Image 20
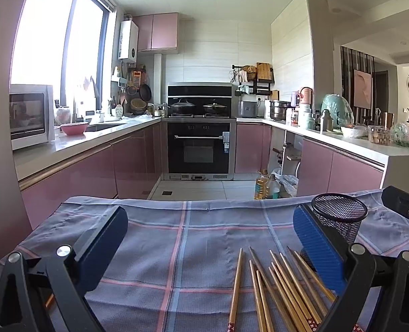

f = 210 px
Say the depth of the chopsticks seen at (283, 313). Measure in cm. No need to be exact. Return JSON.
{"answer_cm": 18}
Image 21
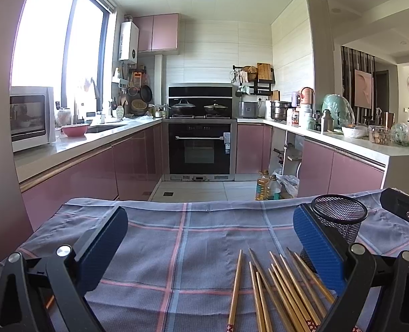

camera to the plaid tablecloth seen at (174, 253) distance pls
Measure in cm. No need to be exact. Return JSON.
{"answer_cm": 30}
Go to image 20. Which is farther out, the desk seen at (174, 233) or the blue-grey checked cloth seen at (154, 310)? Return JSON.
{"answer": "desk"}
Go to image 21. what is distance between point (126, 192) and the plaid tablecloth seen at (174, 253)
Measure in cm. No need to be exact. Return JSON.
{"answer_cm": 112}
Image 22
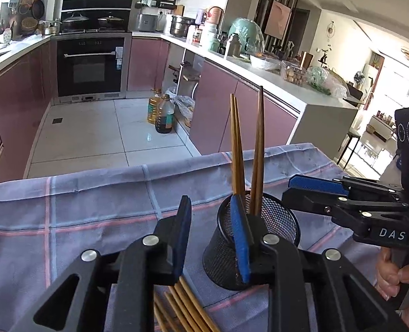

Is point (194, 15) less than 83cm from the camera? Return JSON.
{"answer": false}
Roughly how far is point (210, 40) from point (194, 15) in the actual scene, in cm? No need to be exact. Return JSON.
{"answer_cm": 90}
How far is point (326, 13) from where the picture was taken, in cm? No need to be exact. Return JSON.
{"answer_cm": 299}
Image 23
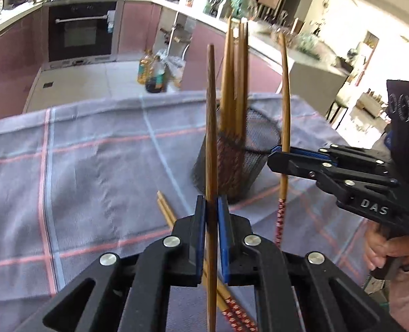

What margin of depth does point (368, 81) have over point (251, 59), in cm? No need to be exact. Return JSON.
{"answer_cm": 308}
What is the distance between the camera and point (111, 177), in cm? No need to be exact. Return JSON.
{"answer_cm": 23}
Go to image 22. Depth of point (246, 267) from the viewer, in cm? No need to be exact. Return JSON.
{"answer_cm": 7}
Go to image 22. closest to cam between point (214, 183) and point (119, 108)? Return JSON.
{"answer": "point (214, 183)"}
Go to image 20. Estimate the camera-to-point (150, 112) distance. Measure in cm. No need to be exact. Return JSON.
{"answer_cm": 264}
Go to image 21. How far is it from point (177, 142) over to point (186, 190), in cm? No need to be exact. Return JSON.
{"answer_cm": 59}
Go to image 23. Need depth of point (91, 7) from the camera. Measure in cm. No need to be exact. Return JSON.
{"answer_cm": 136}
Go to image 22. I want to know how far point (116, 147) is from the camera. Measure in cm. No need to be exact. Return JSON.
{"answer_cm": 153}
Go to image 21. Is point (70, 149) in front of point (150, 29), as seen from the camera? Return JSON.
{"answer": true}
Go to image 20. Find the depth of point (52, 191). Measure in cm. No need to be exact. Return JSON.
{"answer_cm": 54}
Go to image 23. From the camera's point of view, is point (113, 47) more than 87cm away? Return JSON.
{"answer": true}
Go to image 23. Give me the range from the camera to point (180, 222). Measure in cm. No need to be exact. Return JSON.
{"answer_cm": 10}
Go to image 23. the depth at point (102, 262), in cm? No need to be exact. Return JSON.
{"answer_cm": 7}
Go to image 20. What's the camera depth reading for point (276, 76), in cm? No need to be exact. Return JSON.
{"answer_cm": 262}
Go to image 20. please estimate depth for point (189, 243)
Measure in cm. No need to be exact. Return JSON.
{"answer_cm": 32}
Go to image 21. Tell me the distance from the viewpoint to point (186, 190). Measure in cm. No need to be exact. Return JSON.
{"answer_cm": 231}
